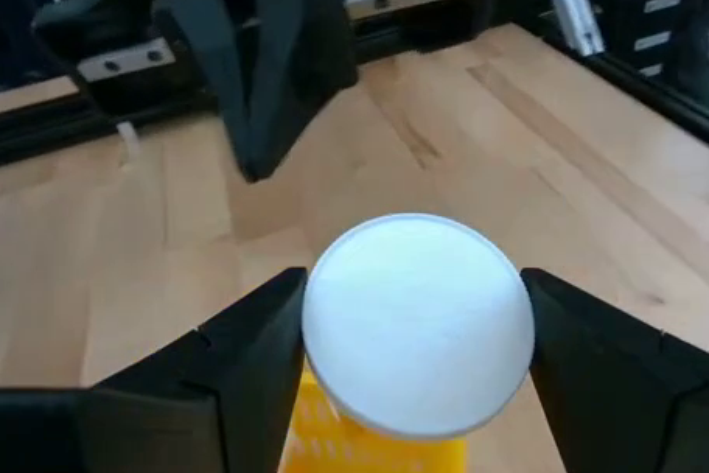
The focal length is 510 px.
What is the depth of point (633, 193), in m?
0.318
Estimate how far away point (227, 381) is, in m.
0.060
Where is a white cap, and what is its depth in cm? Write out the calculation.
Position in the image: (417, 313)
Edge pixels: (409, 435), (427, 215)
Size in the image = sqrt((427 - 409)^2 + (435 - 215)^2) = 221 px
Physical size: about 4.0 cm
Distance = focal length * physical size / size in the image = 510 * 4.0 / 221 = 9.2 cm
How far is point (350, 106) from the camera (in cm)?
44.6
